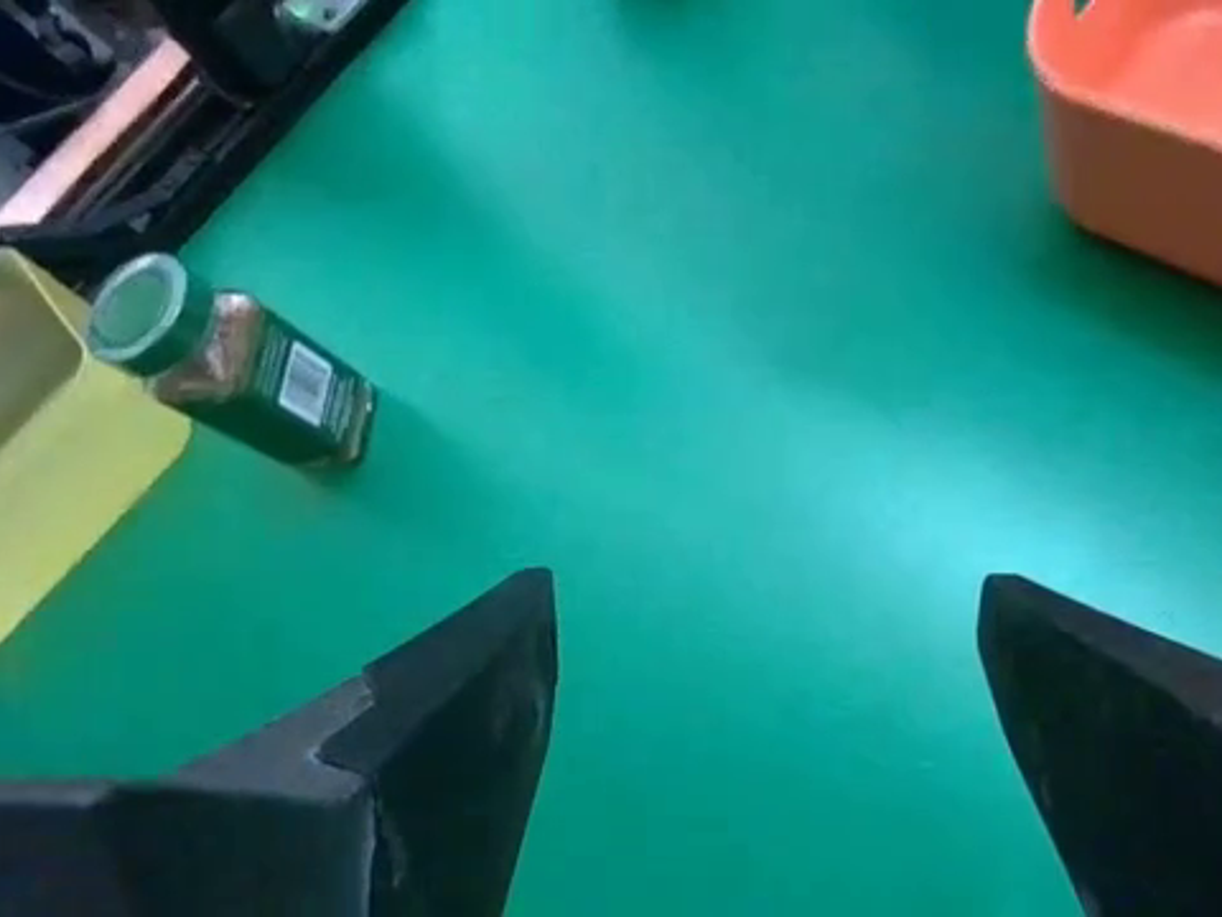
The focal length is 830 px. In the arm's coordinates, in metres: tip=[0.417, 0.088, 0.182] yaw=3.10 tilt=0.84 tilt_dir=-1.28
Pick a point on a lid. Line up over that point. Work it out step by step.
Lid: pixel (154, 304)
Going straight down, the gripper lands at: (914, 736)
Offset right in the picture ≈ -0.234 m
Offset up in the picture ≈ 0.140 m
Picture right, in the arm's axes = (cos(yaw), sin(yaw)) = (cos(3.10), sin(3.10)) = (-0.999, 0.042)
Picture up, in the arm's axes = (-sin(yaw), cos(yaw)) = (-0.042, -0.999)
Move = offset right × picture right + offset up × picture up = -0.234 × (-0.999, 0.042) + 0.140 × (-0.042, -0.999) = (0.228, -0.150) m
Goal = tip + move = (0.417, 0.088) + (0.228, -0.150) = (0.645, -0.062) m
Distance to move = √(0.228² + (-0.150)²) = 0.273 m
Already lined up (within 0.02 m)? 0.273 ≥ 0.02, so no
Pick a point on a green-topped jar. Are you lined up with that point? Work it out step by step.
Green-topped jar: pixel (220, 355)
Going straight down, the gripper lands at: (914, 736)
Offset right in the picture ≈ -0.226 m
Offset up in the picture ≈ 0.132 m
Picture right, in the arm's axes = (cos(yaw), sin(yaw)) = (cos(3.10), sin(3.10)) = (-0.999, 0.042)
Picture up, in the arm's axes = (-sin(yaw), cos(yaw)) = (-0.042, -0.999)
Move = offset right × picture right + offset up × picture up = -0.226 × (-0.999, 0.042) + 0.132 × (-0.042, -0.999) = (0.220, -0.141) m
Goal = tip + move = (0.417, 0.088) + (0.220, -0.141) = (0.637, -0.053) m
Distance to move = √(0.220² + (-0.141)²) = 0.261 m
Lined up (within 0.02 m)? 0.261 ≥ 0.02, so no
